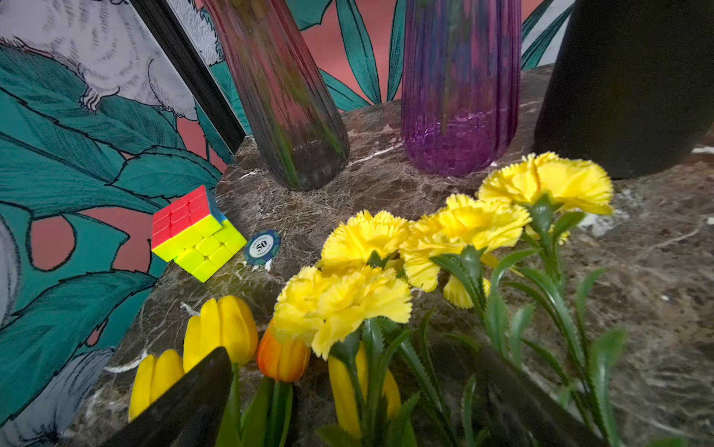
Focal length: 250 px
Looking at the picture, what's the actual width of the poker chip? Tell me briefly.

Around 4 centimetres, I'd say.

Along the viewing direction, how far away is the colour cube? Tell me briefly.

I'd say 22 centimetres.

